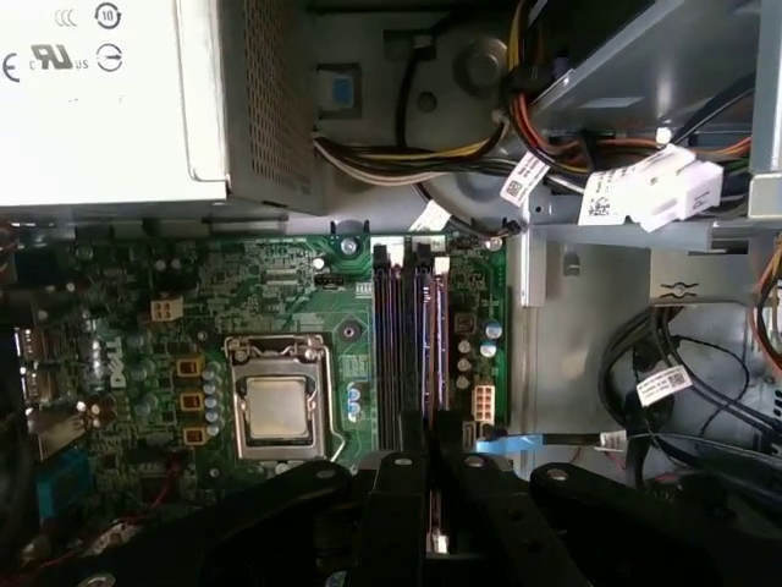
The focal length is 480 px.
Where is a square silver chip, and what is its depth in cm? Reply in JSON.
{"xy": [275, 412], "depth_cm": 24.8}
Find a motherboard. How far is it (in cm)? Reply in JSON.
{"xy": [235, 360], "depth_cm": 24.6}
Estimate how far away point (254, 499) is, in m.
0.10
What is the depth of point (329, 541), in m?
0.11
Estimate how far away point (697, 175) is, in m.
0.12
